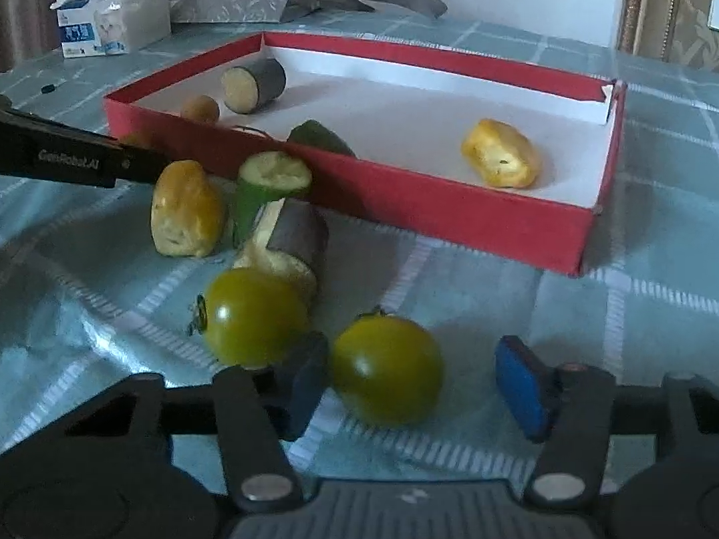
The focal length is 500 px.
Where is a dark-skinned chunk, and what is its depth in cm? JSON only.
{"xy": [288, 243], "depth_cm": 17.3}
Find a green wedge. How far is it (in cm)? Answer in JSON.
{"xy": [321, 137], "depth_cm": 24.5}
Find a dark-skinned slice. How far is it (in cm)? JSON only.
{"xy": [252, 84], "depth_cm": 32.4}
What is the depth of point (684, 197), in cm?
28.0
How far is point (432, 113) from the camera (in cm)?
34.7
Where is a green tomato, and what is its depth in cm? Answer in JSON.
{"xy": [385, 368], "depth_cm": 13.4}
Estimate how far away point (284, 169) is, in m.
0.22
